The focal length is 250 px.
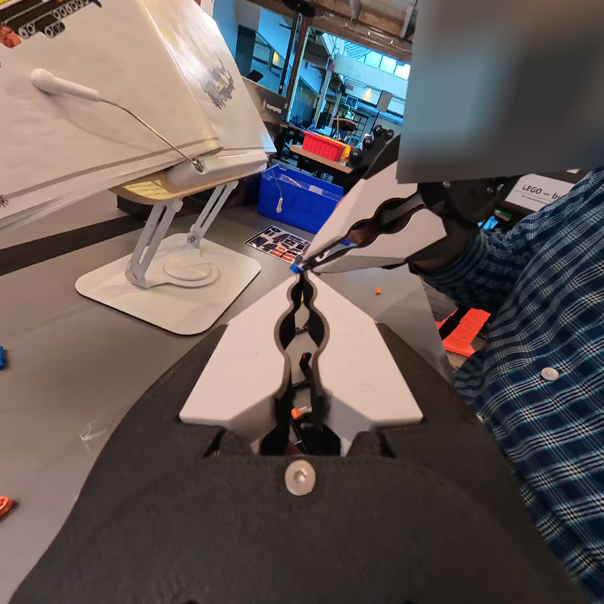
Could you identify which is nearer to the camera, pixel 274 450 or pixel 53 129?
pixel 53 129

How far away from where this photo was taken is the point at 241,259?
45.9 centimetres

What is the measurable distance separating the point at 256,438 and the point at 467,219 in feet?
0.648

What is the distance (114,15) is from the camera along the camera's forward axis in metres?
0.166

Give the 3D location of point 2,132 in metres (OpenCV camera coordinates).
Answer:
(-0.147, -0.083, 0.124)

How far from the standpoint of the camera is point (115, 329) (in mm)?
271

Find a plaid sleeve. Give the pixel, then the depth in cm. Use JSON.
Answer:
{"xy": [501, 257], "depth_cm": 30.2}

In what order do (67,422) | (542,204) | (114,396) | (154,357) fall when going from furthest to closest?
(542,204) > (154,357) > (114,396) > (67,422)

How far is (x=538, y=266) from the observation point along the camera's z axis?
0.268m

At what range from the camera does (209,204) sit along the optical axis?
394 mm

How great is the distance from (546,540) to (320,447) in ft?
0.618

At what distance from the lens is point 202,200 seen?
0.553 meters

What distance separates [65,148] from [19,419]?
0.194 metres

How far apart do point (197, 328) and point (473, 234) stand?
28.8 cm

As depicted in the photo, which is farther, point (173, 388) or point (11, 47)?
point (11, 47)

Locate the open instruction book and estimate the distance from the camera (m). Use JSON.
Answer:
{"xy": [114, 114], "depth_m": 0.160}

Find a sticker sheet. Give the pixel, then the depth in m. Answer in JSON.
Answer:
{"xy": [281, 243], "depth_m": 0.576}

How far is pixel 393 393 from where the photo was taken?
0.229 ft

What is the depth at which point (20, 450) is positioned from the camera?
17.4cm

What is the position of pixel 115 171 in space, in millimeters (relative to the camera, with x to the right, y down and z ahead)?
(-116, -81, 157)

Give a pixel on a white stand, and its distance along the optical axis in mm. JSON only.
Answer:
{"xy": [170, 294], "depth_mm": 333}
